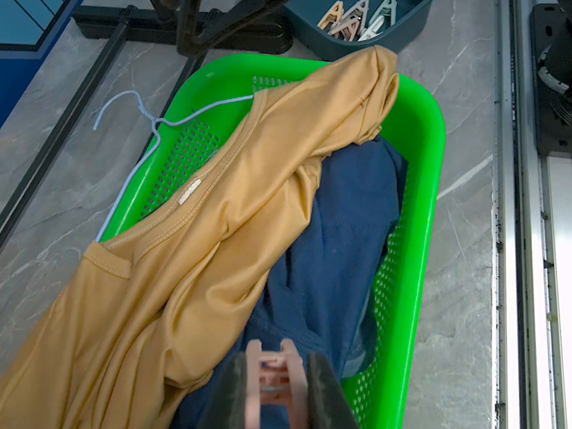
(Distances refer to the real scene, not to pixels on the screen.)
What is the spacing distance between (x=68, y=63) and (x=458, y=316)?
667 mm

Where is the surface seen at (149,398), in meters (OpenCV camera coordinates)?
(-0.082, 0.101, 0.224)

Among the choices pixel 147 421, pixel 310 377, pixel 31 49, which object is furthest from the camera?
pixel 31 49

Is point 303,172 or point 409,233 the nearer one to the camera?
point 409,233

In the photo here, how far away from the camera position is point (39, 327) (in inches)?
10.78

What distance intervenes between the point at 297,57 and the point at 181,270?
13.43 inches

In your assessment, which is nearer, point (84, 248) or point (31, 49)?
point (84, 248)

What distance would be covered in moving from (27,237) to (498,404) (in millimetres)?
545

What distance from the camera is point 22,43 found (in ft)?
1.873

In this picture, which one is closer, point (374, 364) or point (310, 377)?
point (310, 377)

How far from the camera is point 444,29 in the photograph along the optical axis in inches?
17.47

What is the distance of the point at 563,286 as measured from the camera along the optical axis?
0.329 meters

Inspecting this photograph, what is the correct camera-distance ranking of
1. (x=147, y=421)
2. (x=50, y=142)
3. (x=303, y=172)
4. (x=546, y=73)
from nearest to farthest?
(x=147, y=421), (x=303, y=172), (x=546, y=73), (x=50, y=142)

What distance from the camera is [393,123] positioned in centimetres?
32.9

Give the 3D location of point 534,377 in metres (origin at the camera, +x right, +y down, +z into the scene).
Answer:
(0.205, 0.124, 0.314)

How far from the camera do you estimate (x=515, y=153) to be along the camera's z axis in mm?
381

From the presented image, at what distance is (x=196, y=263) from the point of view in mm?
265

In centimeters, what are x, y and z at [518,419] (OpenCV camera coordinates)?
(18.8, 15.3, 31.1)

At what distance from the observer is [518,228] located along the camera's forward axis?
35.6cm

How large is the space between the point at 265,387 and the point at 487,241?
0.329m

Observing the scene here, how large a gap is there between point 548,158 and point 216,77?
357mm

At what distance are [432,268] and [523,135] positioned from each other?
0.565 ft

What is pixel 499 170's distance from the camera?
37.6cm
